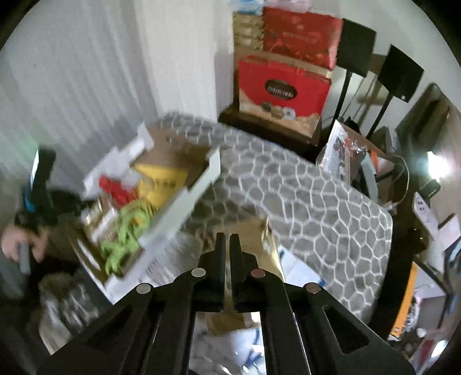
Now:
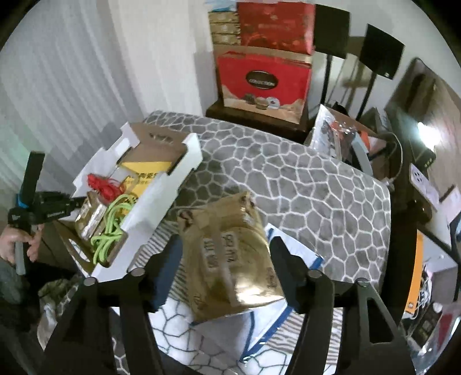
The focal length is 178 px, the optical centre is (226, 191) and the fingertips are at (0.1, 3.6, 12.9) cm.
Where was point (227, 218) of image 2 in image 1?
[246, 243]
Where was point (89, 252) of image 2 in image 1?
[99, 257]
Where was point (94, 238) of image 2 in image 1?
[105, 245]
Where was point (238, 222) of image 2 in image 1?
[258, 249]
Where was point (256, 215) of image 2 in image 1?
[272, 241]
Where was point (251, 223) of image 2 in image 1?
[269, 250]
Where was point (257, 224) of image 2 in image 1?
[273, 251]
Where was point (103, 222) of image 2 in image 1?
[115, 229]
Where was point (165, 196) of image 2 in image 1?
[183, 210]
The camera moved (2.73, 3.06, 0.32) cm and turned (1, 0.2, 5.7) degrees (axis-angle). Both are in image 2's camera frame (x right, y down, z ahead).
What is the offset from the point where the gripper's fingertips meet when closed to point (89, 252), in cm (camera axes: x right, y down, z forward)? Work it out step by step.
In image 1: (99, 257)
Lens distortion: too large to triangulate
Depth ≈ 21.1 cm
Right of the camera ≈ -22.0 cm
Down from the camera ≈ 9.8 cm
From the fingertips = (right, down, depth) − fingertips = (-22.0, 9.8, 21.1) − (0.1, 3.6, 12.9) = (-22.1, 6.2, 8.2) cm
Is that point where the fingertips would close? no
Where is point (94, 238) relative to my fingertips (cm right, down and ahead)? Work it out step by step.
In image 1: (105, 245)
Lens distortion: too large to triangulate
Depth ≈ 20.9 cm
Right of the camera ≈ -20.2 cm
Down from the camera ≈ 7.2 cm
From the fingertips = (right, down, depth) − fingertips = (-20.2, 7.2, 20.9) − (0.1, 3.6, 12.9) = (-20.3, 3.6, 8.0) cm
Is that point where the fingertips would close? no
